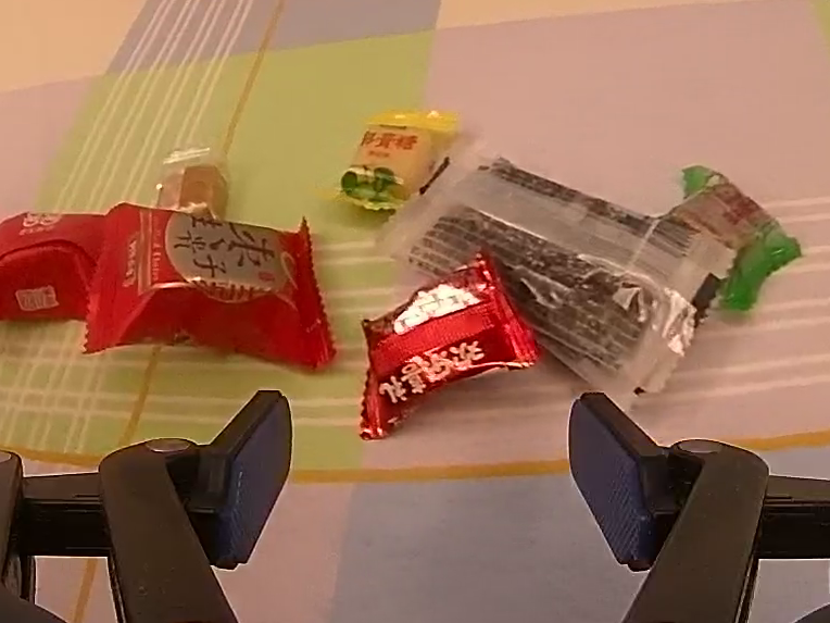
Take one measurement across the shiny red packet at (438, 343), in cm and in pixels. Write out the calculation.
Physical size ≈ 4.2 cm
Endpoints: (365, 379), (514, 307)
Size in the image = sqrt((514 - 365)^2 + (379 - 307)^2) = 165 px
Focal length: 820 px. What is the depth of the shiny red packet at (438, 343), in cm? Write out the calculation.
Depth = focal length * physical size / size in the image = 820 * 4.2 / 165 = 20.9 cm
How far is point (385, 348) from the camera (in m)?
0.204
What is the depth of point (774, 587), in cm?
15.1
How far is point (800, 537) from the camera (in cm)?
8.2
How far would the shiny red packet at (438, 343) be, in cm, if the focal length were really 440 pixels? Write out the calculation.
Depth = focal length * physical size / size in the image = 440 * 4.2 / 165 = 11.2 cm
